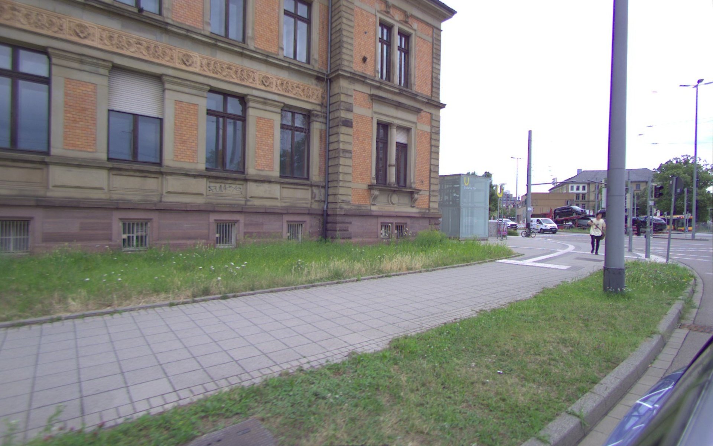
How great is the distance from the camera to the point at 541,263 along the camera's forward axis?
36.7ft

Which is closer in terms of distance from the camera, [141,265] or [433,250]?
[141,265]

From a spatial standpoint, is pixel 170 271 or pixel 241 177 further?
pixel 241 177

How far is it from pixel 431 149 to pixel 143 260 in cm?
1291

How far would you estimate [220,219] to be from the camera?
39.2ft

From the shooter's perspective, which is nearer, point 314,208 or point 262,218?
point 262,218

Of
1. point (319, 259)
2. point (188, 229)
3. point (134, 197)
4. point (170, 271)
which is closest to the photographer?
point (170, 271)

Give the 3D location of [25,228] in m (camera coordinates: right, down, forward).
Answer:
(-8.27, 0.23, 9.35)

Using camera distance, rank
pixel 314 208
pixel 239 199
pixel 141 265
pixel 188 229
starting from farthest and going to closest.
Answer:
pixel 314 208 → pixel 239 199 → pixel 188 229 → pixel 141 265

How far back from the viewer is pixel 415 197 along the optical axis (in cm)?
1643

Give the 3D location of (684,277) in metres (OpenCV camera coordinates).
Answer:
(7.81, 1.31, 8.65)

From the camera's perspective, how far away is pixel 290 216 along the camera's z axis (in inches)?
532

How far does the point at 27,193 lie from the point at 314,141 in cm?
864

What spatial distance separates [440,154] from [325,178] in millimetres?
6273

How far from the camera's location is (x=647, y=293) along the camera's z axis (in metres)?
6.92

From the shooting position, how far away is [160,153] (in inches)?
439

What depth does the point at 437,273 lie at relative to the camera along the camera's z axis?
8792 mm

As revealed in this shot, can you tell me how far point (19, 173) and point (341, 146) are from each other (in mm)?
9351

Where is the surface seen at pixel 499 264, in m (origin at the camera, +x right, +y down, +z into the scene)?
(4.28, 1.29, 10.68)

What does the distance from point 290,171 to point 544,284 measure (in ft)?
30.8

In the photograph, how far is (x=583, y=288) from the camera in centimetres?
726

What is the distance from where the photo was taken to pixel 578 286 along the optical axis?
24.0 feet

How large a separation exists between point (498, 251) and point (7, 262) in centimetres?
1329
